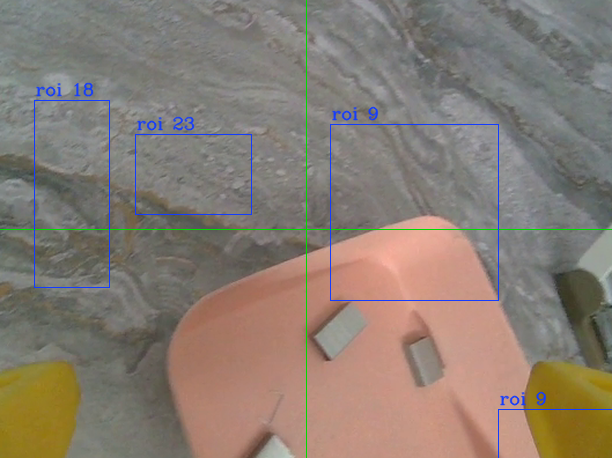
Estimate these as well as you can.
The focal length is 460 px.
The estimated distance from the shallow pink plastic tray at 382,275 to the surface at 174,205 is 4.0 inches.
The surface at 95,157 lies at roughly 7.0 inches from the camera.
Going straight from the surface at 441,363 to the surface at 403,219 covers 2.9 inches.
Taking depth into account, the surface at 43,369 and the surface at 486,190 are 9.8 inches apart.
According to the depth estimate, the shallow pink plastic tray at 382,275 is 8.6 inches from the camera.
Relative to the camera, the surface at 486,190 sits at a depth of 10.7 inches.
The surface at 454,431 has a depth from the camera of 8.3 inches.
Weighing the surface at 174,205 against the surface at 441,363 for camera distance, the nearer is the surface at 174,205.
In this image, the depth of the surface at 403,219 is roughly 9.3 inches.
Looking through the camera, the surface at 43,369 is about 3.3 inches away.
